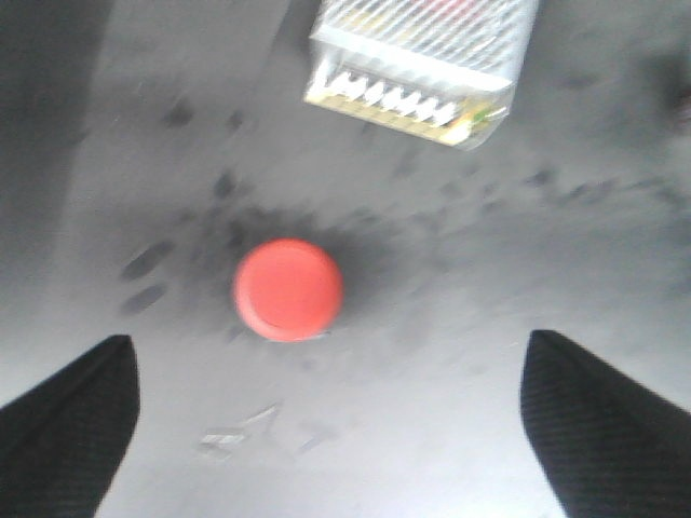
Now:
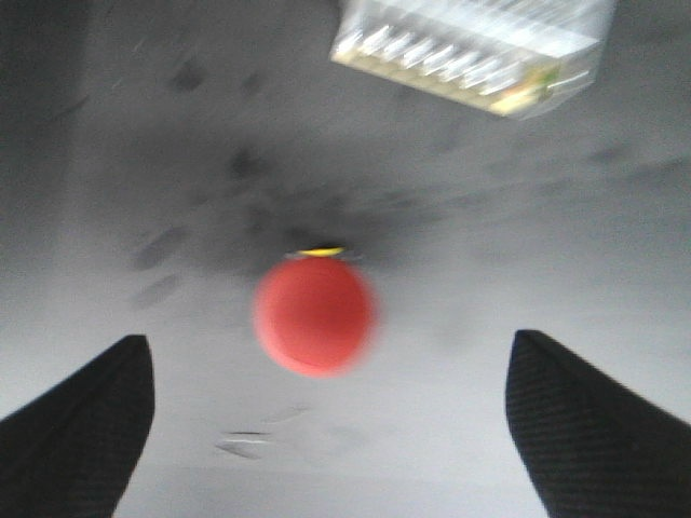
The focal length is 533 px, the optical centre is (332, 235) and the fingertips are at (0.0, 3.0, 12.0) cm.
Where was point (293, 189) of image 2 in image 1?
[269, 208]
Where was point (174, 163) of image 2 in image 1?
[163, 186]
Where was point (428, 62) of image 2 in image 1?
[384, 101]
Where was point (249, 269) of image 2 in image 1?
[230, 277]
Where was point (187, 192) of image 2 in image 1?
[174, 212]
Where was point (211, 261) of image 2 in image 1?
[194, 271]
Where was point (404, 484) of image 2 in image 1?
[370, 476]
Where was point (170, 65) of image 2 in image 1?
[163, 105]
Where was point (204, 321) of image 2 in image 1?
[187, 324]
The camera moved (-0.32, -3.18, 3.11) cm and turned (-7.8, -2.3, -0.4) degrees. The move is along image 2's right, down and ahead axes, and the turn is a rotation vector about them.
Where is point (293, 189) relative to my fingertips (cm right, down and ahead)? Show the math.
In image 1: (269, 208)
Lens distortion: small
With the camera's turn undone = (269, 208) rotated by (7.8, 2.3, 0.4) degrees = (290, 134)
Parallax in y = 134 - 189 = -55 px
Pixels from centre = 134 - 235 = -101 px
Depth = (focal length × move down - pixels from centre × move ahead) / parallax = (533 × (-3.18) - (-101) × 3.11) / (-55) = (-1694.94 - (-314.11)) / (-55) = -1380.83 / (-55) = 25.1 cm
Right of the camera = (x - centre x) × depth / focal length = (293 - 332) × 25.1 / 533 = -1.8 cm
Down from the camera = (y - centre y) × depth / focal length = (189 - 235) × 25.1 / 533 = -2.2 cm
Offset = (right, down, depth) - fingertips = (-1.8, -2.2, 25.1) - (0.0, 3.0, 12.0) = (-1.8, -5.2, 13.1) cm
Is that point where the fingertips would close? no
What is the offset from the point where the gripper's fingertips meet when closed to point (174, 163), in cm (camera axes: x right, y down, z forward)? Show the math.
In image 1: (163, 186)
Lens distortion: small
With the camera's turn undone = (163, 186) rotated by (7.8, 2.3, 0.4) degrees = (183, 111)
Parallax in y = 111 - 163 = -52 px
Pixels from centre = 111 - 235 = -124 px
Depth = (focal length × move down - pixels from centre × move ahead) / parallax = (533 × (-3.18) - (-124) × 3.11) / (-52) = (-1694.94 - (-385.64)) / (-52) = -1309.3 / (-52) = 25.2 cm
Right of the camera = (x - centre x) × depth / focal length = (174 - 332) × 25.2 / 533 = -7.5 cm
Down from the camera = (y - centre y) × depth / focal length = (163 - 235) × 25.2 / 533 = -3.4 cm
Offset = (right, down, depth) - fingertips = (-7.5, -3.4, 25.2) - (0.0, 3.0, 12.0) = (-7.5, -6.4, 13.2) cm
Is that point where the fingertips would close? no
